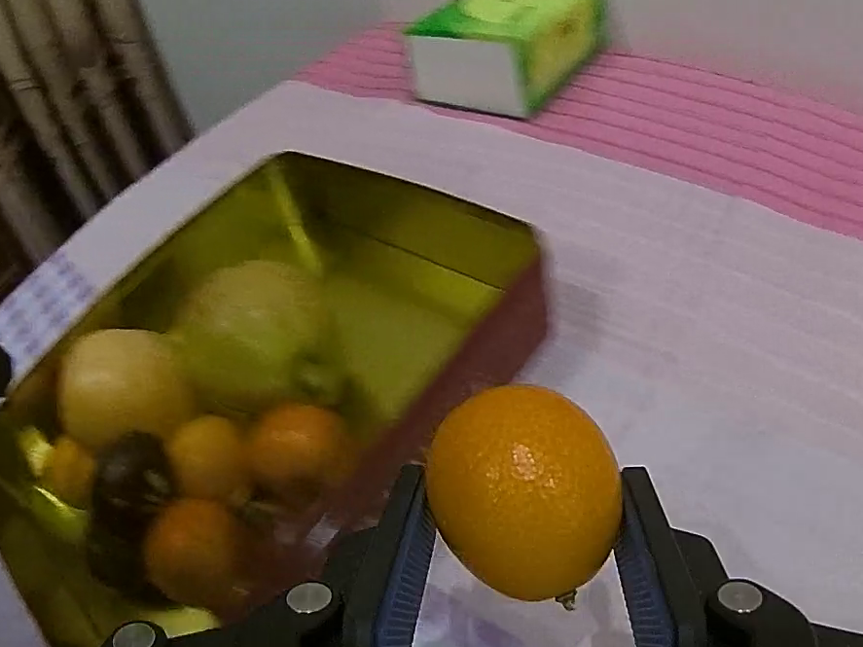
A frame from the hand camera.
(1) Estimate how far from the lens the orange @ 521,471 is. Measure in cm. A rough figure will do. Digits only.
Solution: 10
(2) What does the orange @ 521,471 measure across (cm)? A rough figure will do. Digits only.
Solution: 3
